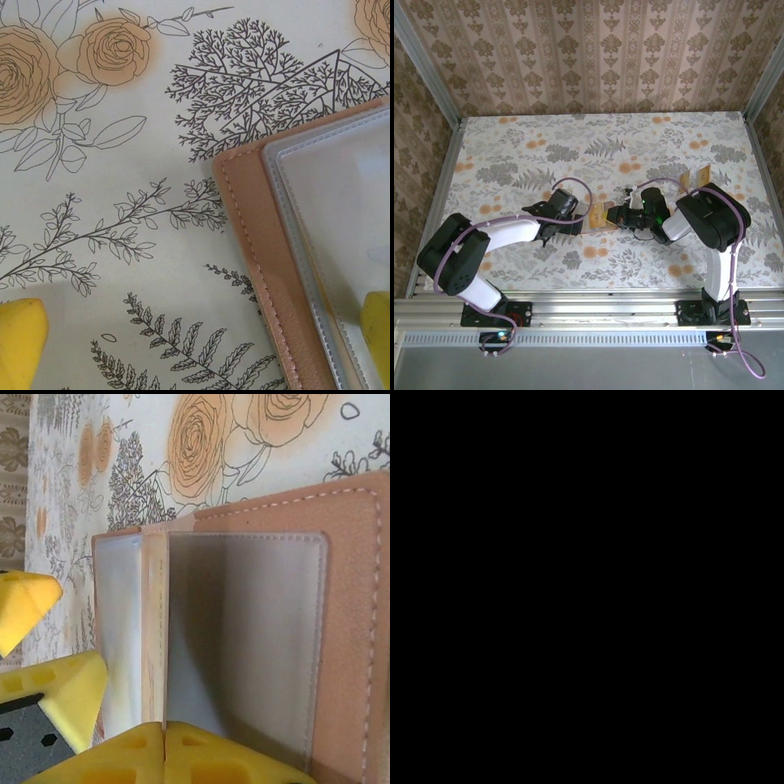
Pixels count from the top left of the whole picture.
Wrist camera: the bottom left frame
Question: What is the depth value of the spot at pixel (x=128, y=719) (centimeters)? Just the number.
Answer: 14.4

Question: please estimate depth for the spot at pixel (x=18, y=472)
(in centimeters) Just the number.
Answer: 60.9

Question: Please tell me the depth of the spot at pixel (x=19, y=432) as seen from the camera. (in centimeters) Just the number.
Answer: 59.9

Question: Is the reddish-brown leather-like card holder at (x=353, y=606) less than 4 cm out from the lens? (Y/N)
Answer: N.

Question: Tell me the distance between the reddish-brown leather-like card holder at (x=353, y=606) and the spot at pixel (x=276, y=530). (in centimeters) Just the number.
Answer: 2.3

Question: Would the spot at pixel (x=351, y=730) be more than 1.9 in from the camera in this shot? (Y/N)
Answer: Y.

